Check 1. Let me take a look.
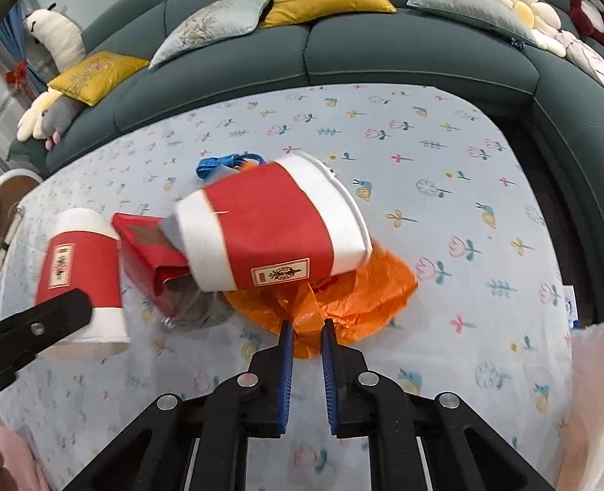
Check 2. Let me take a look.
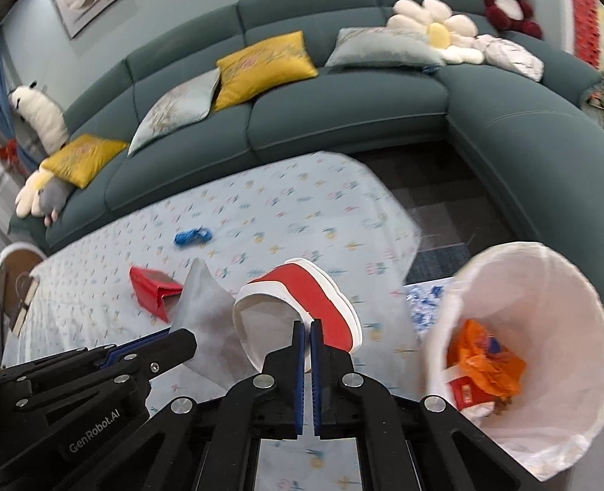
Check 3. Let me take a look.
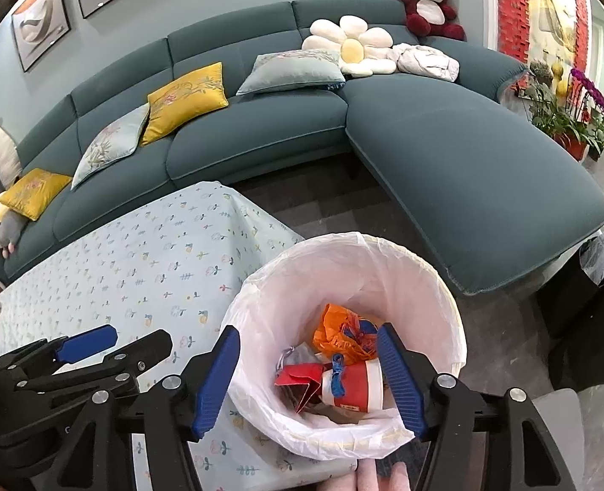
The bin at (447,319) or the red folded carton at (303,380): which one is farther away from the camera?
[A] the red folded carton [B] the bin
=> A
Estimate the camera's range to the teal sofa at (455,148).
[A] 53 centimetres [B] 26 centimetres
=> A
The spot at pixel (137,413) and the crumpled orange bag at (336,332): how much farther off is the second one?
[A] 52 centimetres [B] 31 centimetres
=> B
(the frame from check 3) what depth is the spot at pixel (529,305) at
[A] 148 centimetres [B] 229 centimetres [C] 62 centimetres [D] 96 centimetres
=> C
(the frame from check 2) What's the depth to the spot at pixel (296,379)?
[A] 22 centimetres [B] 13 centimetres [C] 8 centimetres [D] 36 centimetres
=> C
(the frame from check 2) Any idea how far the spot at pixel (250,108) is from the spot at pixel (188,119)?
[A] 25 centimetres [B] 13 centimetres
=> A
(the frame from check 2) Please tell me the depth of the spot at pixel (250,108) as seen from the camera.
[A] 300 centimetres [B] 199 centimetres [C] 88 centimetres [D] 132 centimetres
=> C
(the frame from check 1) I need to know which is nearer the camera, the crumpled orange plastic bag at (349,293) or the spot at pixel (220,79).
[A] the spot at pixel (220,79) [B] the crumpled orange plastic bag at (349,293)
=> B
